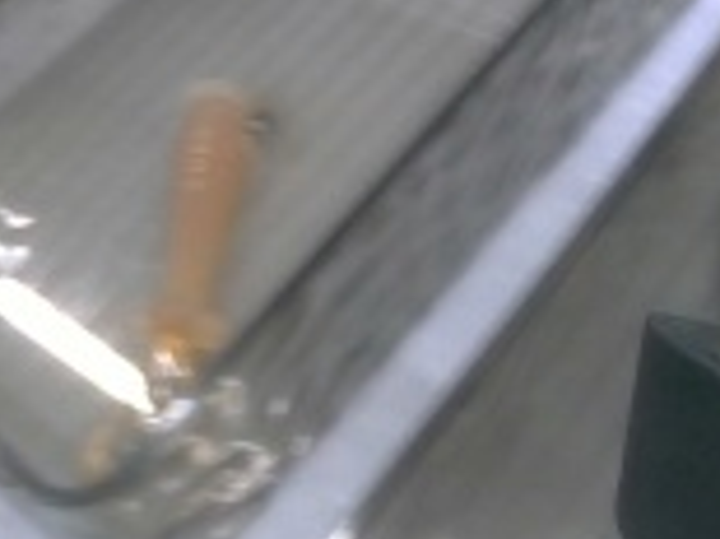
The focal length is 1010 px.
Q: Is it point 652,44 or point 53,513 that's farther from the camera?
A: point 652,44
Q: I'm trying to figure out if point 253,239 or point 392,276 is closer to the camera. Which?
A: point 392,276
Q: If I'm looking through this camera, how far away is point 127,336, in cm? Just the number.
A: 26.3
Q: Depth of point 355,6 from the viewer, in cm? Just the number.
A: 32.9
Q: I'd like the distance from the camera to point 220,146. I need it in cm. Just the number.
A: 27.7
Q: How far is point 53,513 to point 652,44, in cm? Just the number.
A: 22.9
